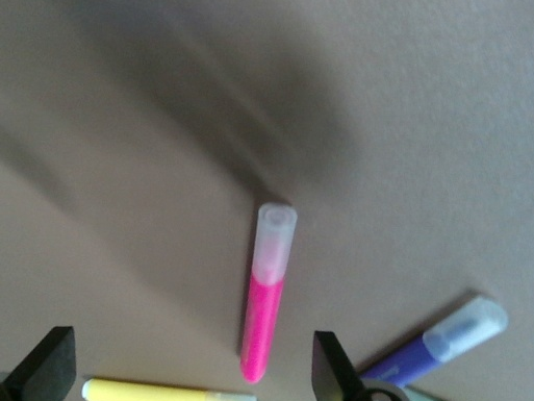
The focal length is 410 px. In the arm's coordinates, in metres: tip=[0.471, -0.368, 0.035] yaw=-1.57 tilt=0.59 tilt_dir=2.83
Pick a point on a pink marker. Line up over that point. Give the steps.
Pink marker: at (277, 219)
Where the gripper would land: (214, 278)
Error right in the image ≈ 0.028 m
Error up in the image ≈ 0.047 m
Image right, in the arm's axes = (cos(yaw), sin(yaw)) = (cos(-1.57), sin(-1.57)) = (0.001, -1.000)
Image up, in the arm's axes = (-sin(yaw), cos(yaw)) = (1.000, 0.001)
Move = error right × image right + error up × image up = 0.028 × (0.001, -1.000) + 0.047 × (1.000, 0.001) = (0.047, -0.028) m
Goal = tip + move = (0.471, -0.368) + (0.047, -0.028) = (0.518, -0.396) m
Distance to move = √(0.047² + (-0.028)²) = 0.055 m
Lined up before the move (within 0.02 m)? 0.055 ≥ 0.02, so no
